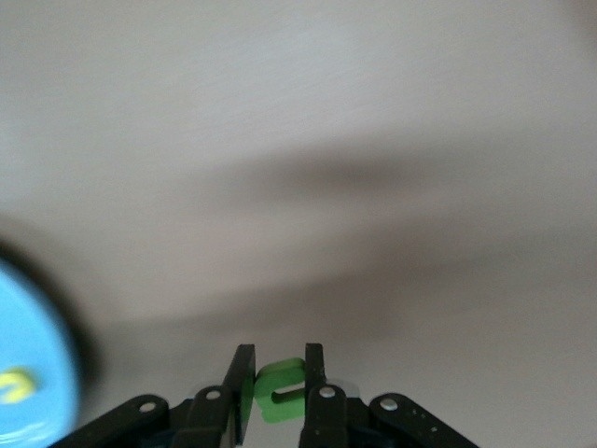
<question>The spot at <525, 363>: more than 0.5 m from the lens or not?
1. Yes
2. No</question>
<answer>2</answer>
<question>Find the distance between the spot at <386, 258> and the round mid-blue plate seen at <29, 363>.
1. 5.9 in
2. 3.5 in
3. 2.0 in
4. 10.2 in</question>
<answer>4</answer>
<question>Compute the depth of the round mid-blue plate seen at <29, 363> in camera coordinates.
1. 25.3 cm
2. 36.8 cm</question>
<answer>1</answer>
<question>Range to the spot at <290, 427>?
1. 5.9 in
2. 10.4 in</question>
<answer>2</answer>
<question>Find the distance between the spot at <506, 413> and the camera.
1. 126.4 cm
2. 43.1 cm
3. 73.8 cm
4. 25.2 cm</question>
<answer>4</answer>
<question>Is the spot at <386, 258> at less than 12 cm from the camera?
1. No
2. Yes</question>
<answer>1</answer>
